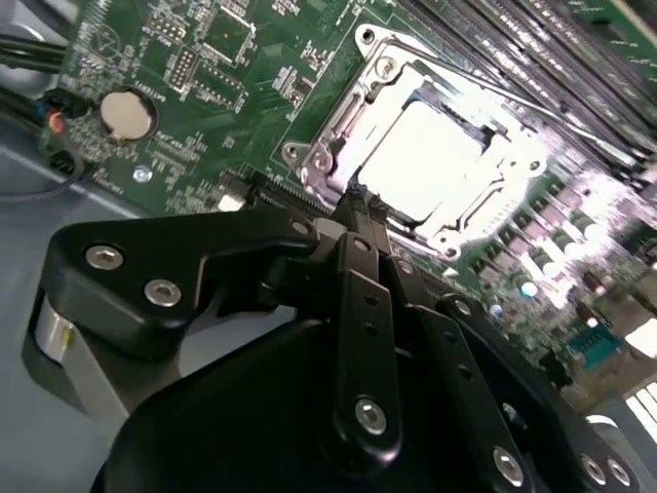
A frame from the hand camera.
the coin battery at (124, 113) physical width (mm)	23
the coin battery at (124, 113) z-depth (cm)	16.6
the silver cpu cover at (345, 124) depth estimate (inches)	6.6
